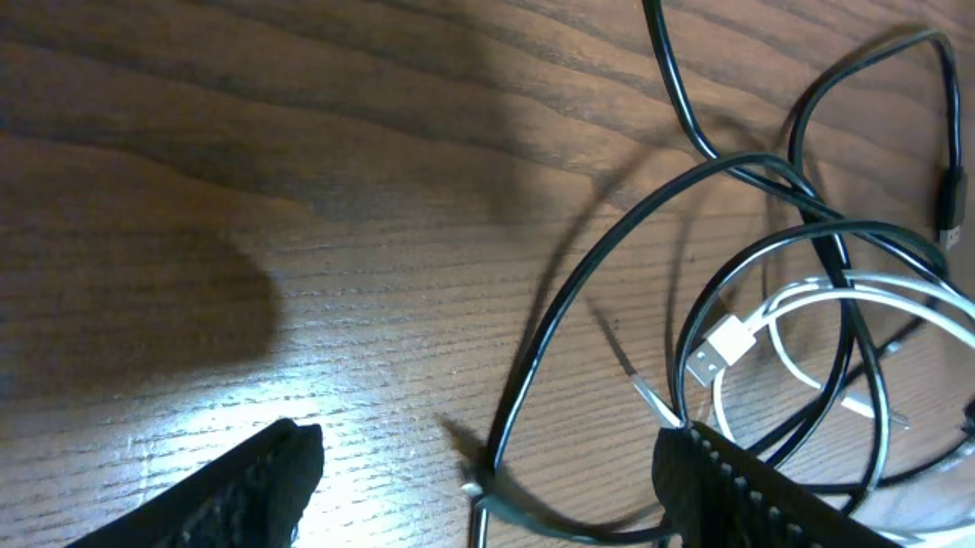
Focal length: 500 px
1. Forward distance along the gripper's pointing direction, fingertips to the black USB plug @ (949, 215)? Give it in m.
That'd be 0.183m.
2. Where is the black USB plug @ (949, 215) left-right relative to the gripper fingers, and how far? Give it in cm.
25.0cm right to line up with the black USB plug @ (949, 215).
